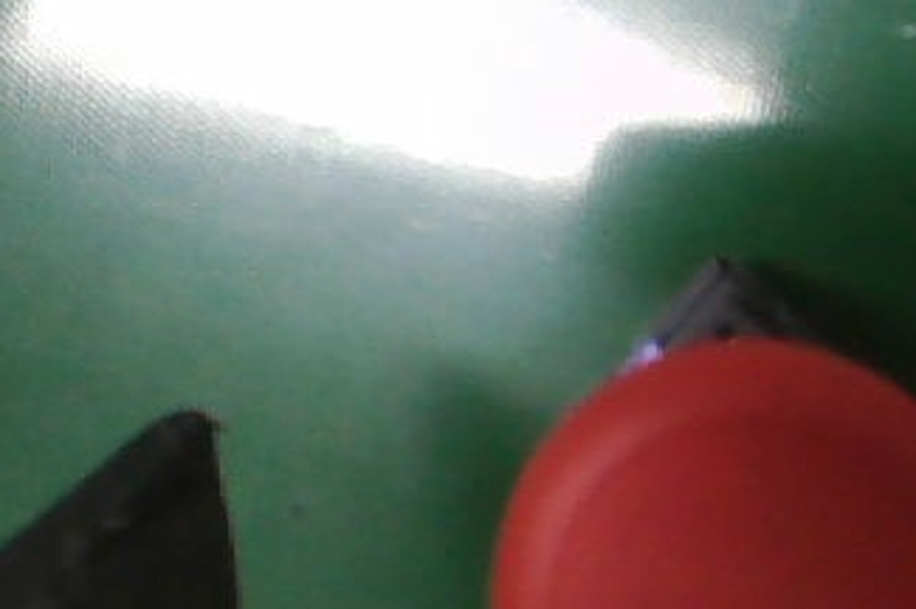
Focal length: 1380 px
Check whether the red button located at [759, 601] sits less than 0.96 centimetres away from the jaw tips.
no
